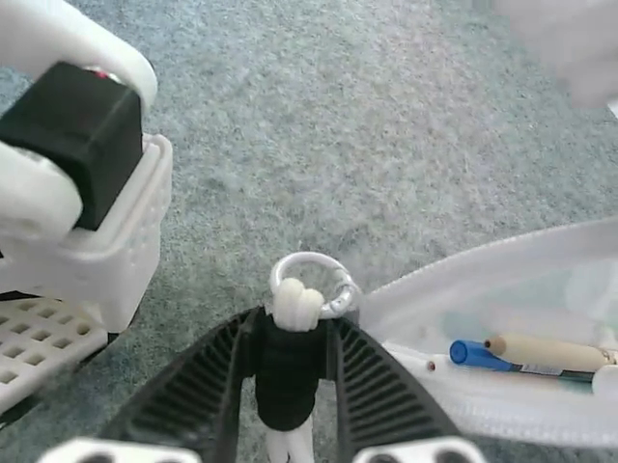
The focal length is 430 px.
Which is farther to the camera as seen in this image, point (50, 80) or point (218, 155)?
point (218, 155)

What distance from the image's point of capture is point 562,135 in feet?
1.248

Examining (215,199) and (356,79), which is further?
(356,79)

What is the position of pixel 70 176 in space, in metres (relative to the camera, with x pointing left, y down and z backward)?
(0.055, -0.013, -0.098)

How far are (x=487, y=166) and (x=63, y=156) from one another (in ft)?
0.985

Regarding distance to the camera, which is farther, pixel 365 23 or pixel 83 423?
pixel 365 23

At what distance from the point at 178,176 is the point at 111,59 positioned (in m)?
0.137

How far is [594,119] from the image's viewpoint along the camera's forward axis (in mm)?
407

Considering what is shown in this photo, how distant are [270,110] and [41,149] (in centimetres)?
21.8

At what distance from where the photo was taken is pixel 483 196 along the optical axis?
31.3 cm

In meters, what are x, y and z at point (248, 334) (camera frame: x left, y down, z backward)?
(0.019, 0.028, -0.117)

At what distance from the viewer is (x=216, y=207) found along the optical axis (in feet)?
0.819

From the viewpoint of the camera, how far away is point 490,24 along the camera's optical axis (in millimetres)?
434

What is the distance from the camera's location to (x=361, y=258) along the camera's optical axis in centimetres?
25.9

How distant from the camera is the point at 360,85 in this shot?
0.336m

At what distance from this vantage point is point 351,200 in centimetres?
27.9

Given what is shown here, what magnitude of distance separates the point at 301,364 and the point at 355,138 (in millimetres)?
215
